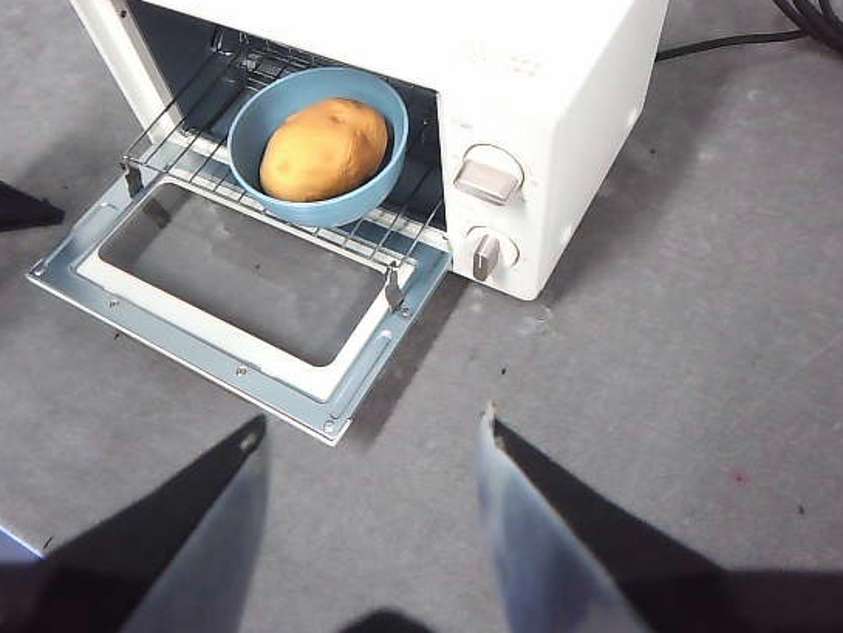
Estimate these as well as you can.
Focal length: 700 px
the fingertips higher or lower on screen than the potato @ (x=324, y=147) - lower
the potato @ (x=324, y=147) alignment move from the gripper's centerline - 31 millimetres to the left, 1 millimetre up
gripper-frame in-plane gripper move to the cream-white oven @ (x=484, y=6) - 62 millimetres to the right, 82 millimetres up
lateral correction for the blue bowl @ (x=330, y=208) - left
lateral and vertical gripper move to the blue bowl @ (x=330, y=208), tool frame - 27 millimetres to the left, 32 millimetres down
